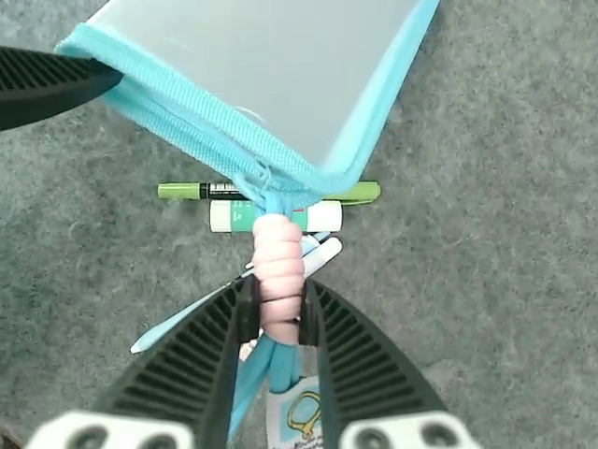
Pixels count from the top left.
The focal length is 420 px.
Does the camera see the spot at (247, 292) at a greater distance than the white glue stick at (322, 215)? Yes or no?
=> no
How much is the distance from the spot at (542, 236) to the white glue stick at (322, 215)?
=> 16.2 cm
Distance of the spot at (544, 143) relative to the spot at (532, 213)?
=> 5.0 cm
What is the depth value of the spot at (53, 224)?
=> 26.8 cm
